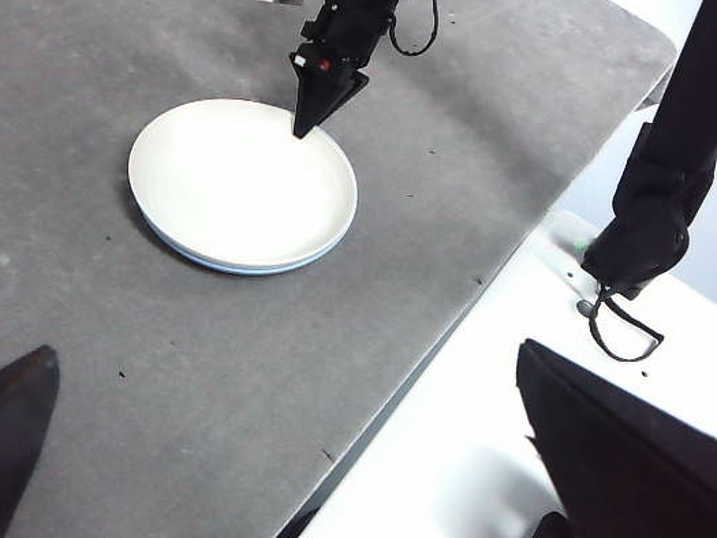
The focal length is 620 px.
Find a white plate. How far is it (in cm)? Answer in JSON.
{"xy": [247, 197], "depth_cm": 56.5}
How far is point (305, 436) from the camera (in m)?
0.450
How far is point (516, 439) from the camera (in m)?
0.481
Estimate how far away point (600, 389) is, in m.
0.098
